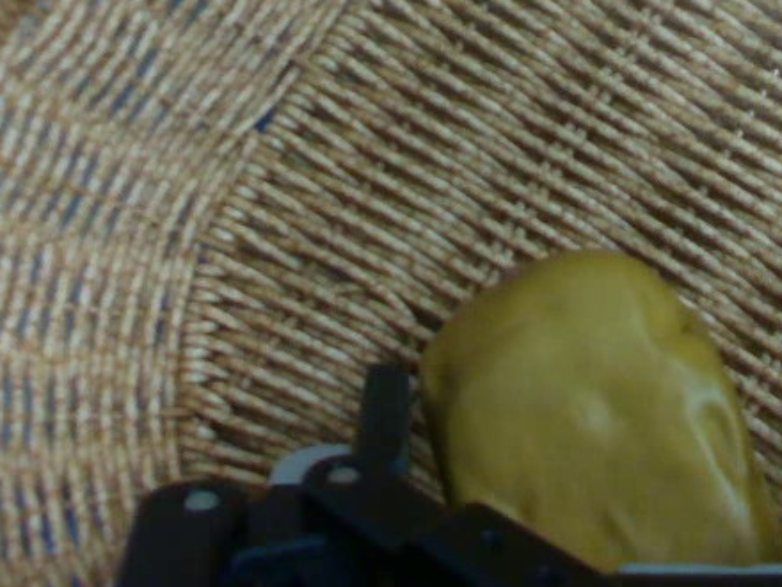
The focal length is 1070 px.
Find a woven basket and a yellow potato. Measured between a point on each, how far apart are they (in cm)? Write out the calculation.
Woven basket: pixel (368, 45), depth ≈ 24.6 cm
Yellow potato: pixel (582, 404), depth ≈ 17.9 cm
Difference in the image plane ≈ 8.1 cm
Depth difference = 24.6 − 17.9 = 6.7 cm
Total distance = √(difference in the image plane² + depth difference²) = √(8.1² + 6.7²) = 10.5 cm
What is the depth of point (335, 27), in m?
0.25
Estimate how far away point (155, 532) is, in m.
0.12
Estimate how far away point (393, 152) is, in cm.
24.1
